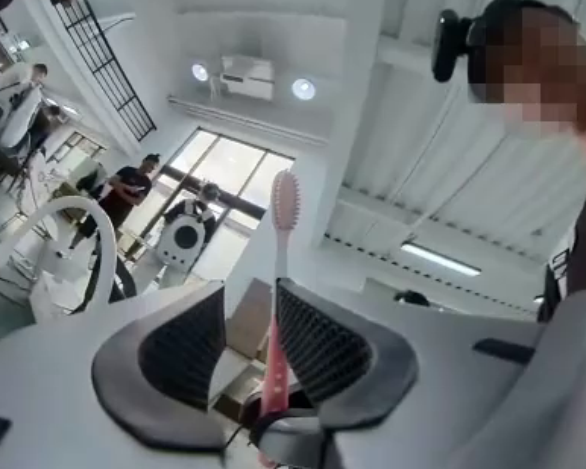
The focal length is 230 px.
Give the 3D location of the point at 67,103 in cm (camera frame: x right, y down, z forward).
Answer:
(-677.4, -355.0, 407.2)

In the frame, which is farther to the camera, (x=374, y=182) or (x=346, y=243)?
(x=346, y=243)

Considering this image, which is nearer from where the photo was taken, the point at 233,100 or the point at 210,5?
the point at 210,5

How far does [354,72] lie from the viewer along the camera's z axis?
4.152 feet

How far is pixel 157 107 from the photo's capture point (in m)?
5.517

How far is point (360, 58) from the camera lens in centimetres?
115.9

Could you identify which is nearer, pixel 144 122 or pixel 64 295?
pixel 64 295

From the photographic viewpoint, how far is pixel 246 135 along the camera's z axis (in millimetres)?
5797

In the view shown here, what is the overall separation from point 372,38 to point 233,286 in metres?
4.147

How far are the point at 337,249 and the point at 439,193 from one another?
253.4cm

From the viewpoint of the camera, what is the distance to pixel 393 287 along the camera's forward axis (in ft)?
14.348

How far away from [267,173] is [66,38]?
573.3 centimetres

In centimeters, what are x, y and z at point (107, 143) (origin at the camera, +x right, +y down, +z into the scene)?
(-582.2, -258.9, 531.7)

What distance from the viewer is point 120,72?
3783 mm

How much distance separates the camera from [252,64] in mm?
4188

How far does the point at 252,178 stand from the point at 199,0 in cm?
496.1

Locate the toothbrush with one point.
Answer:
(281, 248)

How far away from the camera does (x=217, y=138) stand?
6078 millimetres
